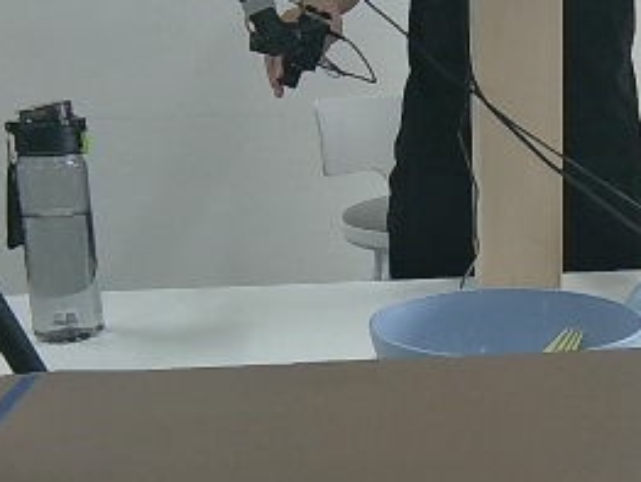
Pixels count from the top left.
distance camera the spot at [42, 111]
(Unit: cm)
113.2 cm
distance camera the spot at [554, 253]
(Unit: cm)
127.0 cm
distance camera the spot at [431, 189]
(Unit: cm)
153.3 cm
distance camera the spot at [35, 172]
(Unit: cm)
113.3 cm
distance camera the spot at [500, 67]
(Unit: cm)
124.6 cm
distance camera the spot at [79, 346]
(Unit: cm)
115.1 cm
